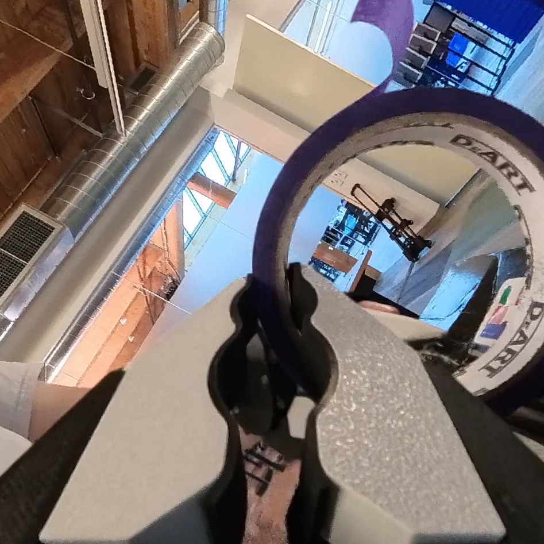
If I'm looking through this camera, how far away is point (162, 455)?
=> 0.07 m
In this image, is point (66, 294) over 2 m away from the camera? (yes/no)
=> yes
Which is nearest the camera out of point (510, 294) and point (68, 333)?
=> point (510, 294)
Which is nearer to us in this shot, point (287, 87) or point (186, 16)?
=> point (287, 87)
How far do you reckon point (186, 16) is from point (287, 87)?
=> 1.69 m
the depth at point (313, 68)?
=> 4.14 m
